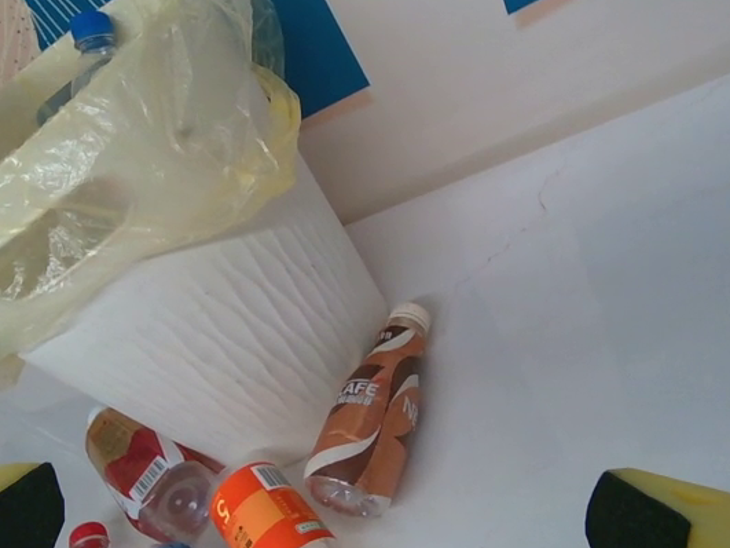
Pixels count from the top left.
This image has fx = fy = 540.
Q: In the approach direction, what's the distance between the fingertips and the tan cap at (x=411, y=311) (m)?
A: 0.308m
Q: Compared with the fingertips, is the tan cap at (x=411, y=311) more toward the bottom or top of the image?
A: top
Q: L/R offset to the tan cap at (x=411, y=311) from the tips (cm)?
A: 7.1cm to the right
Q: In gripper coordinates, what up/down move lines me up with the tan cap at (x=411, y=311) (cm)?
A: 12.9cm down
